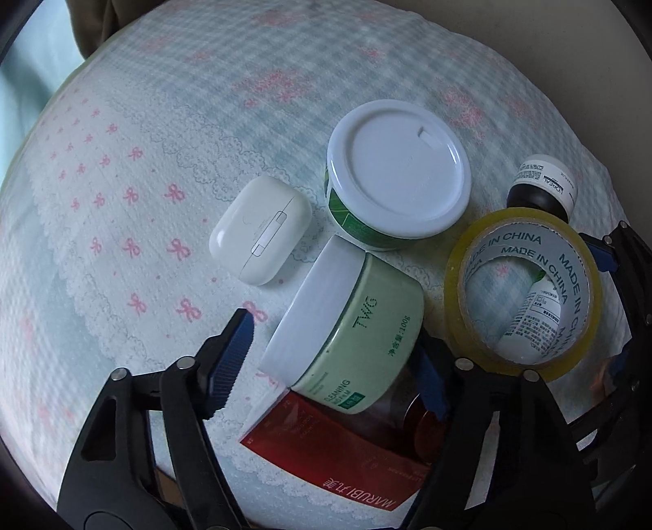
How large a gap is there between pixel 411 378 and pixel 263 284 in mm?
104

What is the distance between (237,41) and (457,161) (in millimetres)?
228

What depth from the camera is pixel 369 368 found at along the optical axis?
76 mm

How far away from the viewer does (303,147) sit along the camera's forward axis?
151 millimetres

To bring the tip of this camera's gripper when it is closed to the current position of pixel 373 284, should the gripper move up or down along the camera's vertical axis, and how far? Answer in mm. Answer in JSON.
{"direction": "up", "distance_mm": 23}

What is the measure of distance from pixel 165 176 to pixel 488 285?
234mm

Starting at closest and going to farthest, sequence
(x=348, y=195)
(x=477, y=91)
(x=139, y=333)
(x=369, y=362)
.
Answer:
(x=369, y=362) → (x=348, y=195) → (x=139, y=333) → (x=477, y=91)

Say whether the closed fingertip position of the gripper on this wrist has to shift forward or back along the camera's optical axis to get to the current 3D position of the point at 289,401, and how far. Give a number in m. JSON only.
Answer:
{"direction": "back", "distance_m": 0.039}

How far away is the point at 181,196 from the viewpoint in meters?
0.140

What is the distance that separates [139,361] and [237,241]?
4.30 inches

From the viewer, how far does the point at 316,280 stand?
0.264ft

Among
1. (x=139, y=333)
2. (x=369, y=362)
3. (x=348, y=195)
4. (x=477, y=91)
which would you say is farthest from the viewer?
(x=477, y=91)

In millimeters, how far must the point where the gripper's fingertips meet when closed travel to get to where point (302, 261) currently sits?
33

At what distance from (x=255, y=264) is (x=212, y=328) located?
1.88 inches

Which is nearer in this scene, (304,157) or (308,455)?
(308,455)

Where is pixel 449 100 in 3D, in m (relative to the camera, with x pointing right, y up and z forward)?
(0.104, 0.127, 0.168)

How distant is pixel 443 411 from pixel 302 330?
0.181 ft

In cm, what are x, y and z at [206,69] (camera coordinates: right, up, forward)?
(-10.6, 15.9, 16.1)

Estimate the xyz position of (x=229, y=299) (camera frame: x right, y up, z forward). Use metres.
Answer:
(-0.055, -0.028, 0.133)

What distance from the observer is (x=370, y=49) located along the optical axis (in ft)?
0.568

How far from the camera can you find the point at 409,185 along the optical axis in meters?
0.100

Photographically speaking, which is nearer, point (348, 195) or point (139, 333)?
point (348, 195)

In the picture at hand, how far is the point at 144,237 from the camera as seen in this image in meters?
0.133

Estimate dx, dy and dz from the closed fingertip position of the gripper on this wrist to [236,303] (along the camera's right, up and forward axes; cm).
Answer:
(-5.1, 0.5, 0.3)

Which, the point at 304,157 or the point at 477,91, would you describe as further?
the point at 477,91

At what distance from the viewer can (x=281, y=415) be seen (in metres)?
0.090

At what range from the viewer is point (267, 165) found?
0.148m
